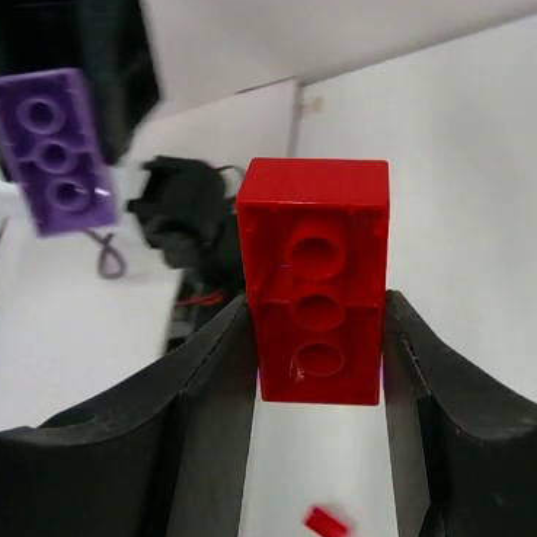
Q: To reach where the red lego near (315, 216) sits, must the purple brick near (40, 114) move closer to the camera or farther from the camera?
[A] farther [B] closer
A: [B]
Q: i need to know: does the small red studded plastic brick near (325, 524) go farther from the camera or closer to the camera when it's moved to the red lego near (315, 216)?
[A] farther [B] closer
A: [B]
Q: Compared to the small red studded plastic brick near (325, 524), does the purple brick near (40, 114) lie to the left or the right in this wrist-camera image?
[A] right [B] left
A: [B]
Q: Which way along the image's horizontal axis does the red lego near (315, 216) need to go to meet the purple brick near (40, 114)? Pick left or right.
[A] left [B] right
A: [A]
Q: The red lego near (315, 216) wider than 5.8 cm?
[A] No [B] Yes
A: [A]
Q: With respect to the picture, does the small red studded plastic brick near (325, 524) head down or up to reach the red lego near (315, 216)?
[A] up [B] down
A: [A]
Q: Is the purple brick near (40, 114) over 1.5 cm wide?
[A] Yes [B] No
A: [A]
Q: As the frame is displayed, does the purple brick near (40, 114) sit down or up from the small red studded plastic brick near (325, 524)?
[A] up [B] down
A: [A]
